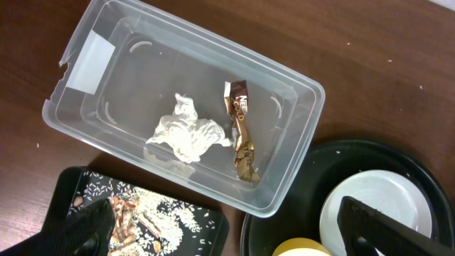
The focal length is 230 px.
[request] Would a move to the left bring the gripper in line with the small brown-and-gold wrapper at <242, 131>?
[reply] no
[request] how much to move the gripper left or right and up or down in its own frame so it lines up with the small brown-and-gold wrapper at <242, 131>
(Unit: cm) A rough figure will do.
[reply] The in-plane displacement from the gripper axis to the small brown-and-gold wrapper at <242, 131> amounts to 2 cm right and 9 cm down.
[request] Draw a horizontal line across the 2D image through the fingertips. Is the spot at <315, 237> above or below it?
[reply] The spot at <315, 237> appears below the fingertips in the 2D image.
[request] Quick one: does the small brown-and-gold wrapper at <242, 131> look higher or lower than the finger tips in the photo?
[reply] The small brown-and-gold wrapper at <242, 131> is higher in the photo.
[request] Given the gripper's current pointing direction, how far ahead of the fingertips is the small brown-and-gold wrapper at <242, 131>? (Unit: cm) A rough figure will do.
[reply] The small brown-and-gold wrapper at <242, 131> lies ahead of the gripper tips, along the gripper axis, by 25 cm.
